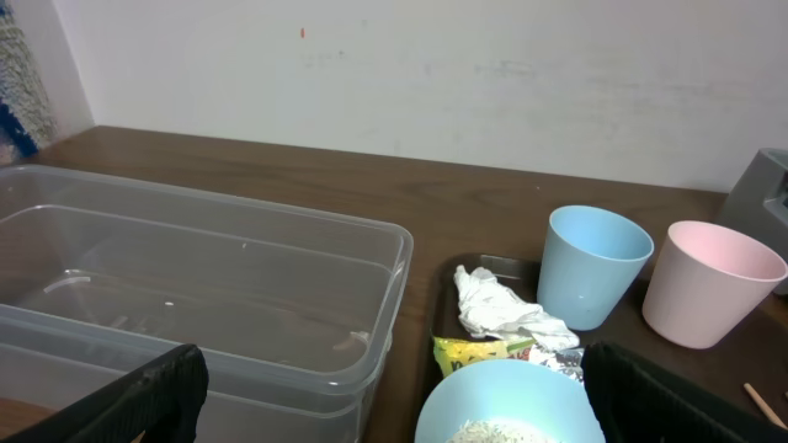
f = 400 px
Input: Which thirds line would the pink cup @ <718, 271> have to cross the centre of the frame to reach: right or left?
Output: left
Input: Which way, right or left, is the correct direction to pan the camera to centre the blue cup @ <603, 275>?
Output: right
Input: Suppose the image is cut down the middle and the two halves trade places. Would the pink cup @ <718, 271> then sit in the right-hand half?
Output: no
